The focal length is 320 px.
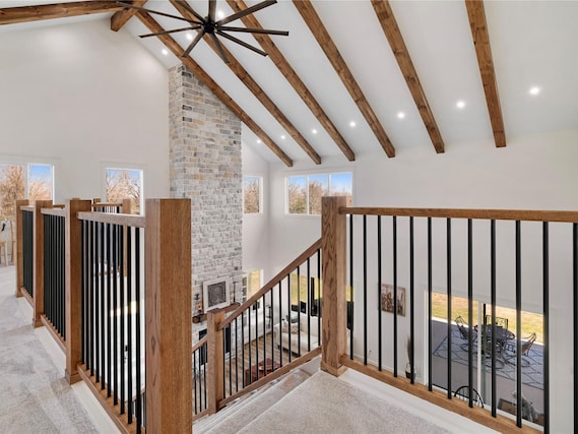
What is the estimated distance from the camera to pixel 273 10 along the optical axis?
4.72m

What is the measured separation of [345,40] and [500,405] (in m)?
5.94

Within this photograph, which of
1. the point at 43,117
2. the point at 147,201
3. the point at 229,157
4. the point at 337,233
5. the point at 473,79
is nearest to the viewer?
the point at 147,201

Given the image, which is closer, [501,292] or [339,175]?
[501,292]

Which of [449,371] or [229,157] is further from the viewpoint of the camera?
[229,157]

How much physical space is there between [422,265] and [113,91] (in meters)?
6.88

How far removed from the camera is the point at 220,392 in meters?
3.04

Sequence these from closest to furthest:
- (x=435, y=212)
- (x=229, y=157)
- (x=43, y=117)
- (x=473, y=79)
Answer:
(x=435, y=212) → (x=473, y=79) → (x=43, y=117) → (x=229, y=157)

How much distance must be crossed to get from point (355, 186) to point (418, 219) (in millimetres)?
1722

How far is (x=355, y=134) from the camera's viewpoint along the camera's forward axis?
6779 millimetres

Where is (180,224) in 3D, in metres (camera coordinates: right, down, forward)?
(-0.38, 0.02, 1.13)

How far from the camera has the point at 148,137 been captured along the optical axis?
6757mm

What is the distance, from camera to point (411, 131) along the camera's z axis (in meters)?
6.04

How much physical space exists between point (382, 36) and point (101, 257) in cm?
449

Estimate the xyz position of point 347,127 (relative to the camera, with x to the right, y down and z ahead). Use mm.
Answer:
(1233, -1866, 6623)

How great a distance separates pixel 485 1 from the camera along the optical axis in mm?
3593

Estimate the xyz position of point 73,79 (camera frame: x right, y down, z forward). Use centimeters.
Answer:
(-384, -245, 580)

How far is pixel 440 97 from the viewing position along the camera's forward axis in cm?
503

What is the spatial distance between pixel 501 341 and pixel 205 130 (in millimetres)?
6920

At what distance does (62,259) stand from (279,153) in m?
6.79

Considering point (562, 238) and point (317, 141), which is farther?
point (317, 141)

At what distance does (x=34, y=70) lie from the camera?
5366mm

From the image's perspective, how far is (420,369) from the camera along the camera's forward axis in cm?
615
